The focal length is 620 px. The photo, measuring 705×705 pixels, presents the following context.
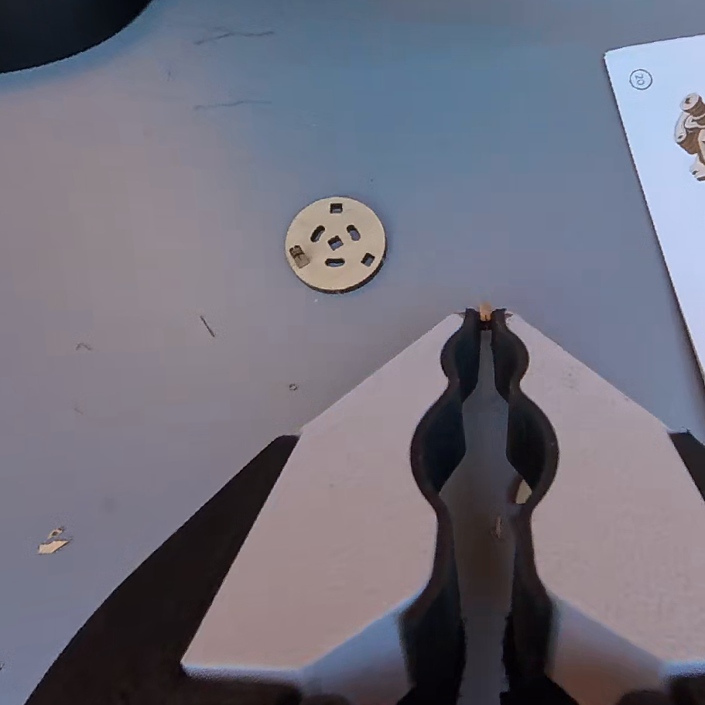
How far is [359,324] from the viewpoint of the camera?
0.164 meters

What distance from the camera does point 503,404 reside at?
15.1 centimetres

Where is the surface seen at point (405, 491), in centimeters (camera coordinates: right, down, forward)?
(0.8, 1.9, 8.5)

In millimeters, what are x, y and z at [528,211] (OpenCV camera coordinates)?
(49, -38, 164)

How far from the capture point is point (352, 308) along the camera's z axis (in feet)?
0.544

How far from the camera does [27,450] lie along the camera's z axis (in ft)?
0.565

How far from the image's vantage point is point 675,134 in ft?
0.525

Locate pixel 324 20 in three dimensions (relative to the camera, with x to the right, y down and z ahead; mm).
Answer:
(-5, -97, 191)

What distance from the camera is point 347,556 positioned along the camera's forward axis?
0.078m

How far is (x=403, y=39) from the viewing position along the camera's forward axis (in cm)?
18.4

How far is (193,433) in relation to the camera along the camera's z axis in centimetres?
16.5

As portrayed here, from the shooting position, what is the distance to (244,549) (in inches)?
3.22
